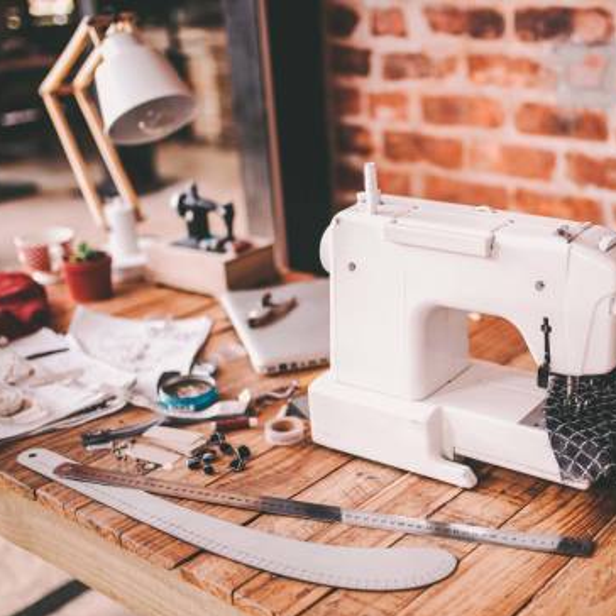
<question>Check whether the width of the white desk lamp is under 40 centimetres.</question>
<answer>yes</answer>
<question>How far does the sewing pattern paper near (141, 346) sit from the wooden box near (210, 268)? A rough figure will do.</question>
<answer>My estimate is 24 centimetres.</answer>
<question>Tell me the actual length of the white desk lamp. A rough figure will do.</question>
<answer>Around 41 centimetres long.</answer>
